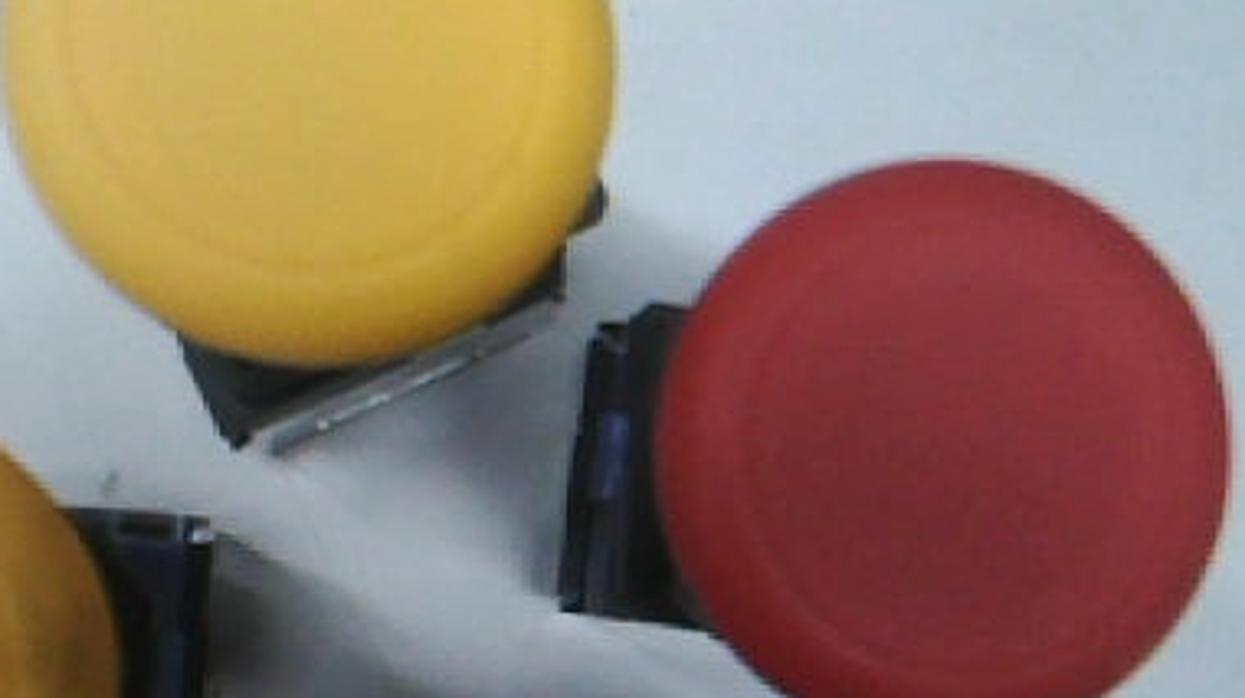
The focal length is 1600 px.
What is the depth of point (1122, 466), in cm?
10.4
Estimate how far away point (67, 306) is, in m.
0.17
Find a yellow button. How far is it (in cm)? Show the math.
Position in the image: (309, 86)
Edge pixels: (11, 113), (607, 113)
Span in pixels = 607 − 11 = 596 px
Real span ≈ 3.6 cm
Distance from the camera = focal length × real span / span in pixels = 1600 × 3.6 / 596 = 9.7 cm
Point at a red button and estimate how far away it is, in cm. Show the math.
Position in the image: (945, 457)
Edge pixels: (660, 450), (1226, 450)
Span in pixels = 1226 − 660 = 566 px
Real span ≈ 3.7 cm
Distance from the camera = focal length × real span / span in pixels = 1600 × 3.7 / 566 = 10.5 cm
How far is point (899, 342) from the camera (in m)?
0.10
